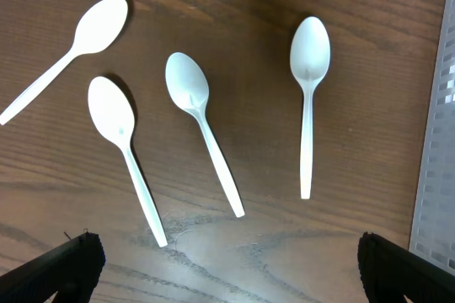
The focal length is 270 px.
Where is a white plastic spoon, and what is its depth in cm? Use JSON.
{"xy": [310, 49], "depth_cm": 25.2}
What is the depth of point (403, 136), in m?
0.265
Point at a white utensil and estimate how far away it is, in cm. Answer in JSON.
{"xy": [102, 21], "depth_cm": 25.4}
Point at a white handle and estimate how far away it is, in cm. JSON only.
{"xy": [143, 193], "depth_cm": 26.2}
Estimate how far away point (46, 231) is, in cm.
26.2
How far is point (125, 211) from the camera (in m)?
0.263
